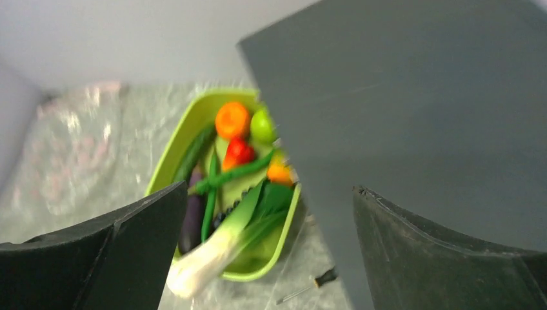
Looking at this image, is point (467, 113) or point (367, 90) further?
point (367, 90)

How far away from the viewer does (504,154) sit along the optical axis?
227 mm

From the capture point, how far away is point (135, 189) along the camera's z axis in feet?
2.047

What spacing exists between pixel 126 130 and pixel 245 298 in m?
0.494

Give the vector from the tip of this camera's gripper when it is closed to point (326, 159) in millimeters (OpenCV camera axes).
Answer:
(51, -13, 117)

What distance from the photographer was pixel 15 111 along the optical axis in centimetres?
74.3

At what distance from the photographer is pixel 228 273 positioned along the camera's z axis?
1.473ft

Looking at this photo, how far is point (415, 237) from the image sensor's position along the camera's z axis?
7.9cm

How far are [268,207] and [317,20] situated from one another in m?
0.290

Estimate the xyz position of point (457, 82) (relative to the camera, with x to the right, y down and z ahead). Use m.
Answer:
(0.167, -0.066, 0.259)

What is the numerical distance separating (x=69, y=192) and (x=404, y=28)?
0.746 metres

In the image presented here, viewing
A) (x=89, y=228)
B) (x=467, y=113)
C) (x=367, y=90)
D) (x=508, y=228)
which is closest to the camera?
(x=89, y=228)

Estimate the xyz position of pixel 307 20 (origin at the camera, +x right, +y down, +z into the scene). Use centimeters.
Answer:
(3.5, -16.0, 33.6)

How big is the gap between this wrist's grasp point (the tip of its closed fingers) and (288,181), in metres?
0.370

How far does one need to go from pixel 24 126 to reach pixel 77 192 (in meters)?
0.308

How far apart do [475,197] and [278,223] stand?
31.8cm

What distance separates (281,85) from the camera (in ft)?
1.022

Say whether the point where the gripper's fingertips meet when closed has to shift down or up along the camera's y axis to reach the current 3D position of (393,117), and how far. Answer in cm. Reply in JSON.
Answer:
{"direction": "up", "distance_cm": 5.3}

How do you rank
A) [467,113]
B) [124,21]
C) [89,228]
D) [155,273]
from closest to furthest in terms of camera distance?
[89,228] < [155,273] < [467,113] < [124,21]

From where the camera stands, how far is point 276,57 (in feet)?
1.078

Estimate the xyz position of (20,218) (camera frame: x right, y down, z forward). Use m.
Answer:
(-0.590, 0.148, 0.634)

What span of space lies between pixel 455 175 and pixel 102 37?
27.92 inches

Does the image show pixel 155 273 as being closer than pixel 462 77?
Yes

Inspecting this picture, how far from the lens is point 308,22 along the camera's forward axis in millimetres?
334

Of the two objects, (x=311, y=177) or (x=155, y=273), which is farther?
(x=311, y=177)

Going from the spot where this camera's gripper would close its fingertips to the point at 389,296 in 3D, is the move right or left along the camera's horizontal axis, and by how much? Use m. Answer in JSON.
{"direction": "right", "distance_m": 0.045}

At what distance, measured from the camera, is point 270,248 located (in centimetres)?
52.1
